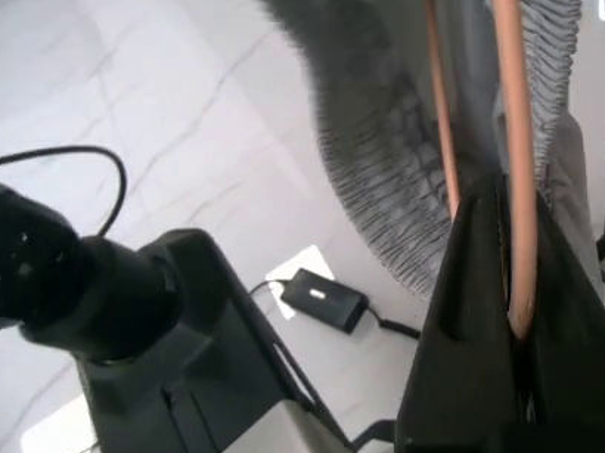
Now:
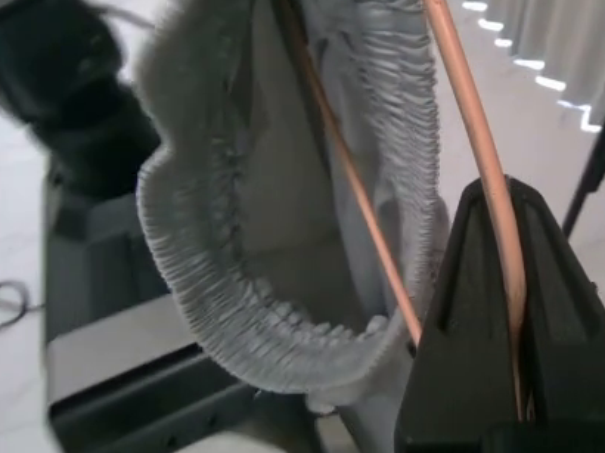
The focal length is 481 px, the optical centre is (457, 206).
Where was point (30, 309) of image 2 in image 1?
hidden
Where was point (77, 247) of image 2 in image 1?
[124, 424]
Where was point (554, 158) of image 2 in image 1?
[581, 65]
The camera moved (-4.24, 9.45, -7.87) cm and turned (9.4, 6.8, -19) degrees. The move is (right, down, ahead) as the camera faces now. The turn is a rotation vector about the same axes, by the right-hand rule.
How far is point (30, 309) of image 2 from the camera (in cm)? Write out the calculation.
Match in image 1: hidden, so can't triangulate
Depth by eye ≈ 104.9 cm
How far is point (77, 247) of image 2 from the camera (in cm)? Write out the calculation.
Match in image 1: (124, 424)
Lens distortion: too large to triangulate
Depth by eye ≈ 39.7 cm
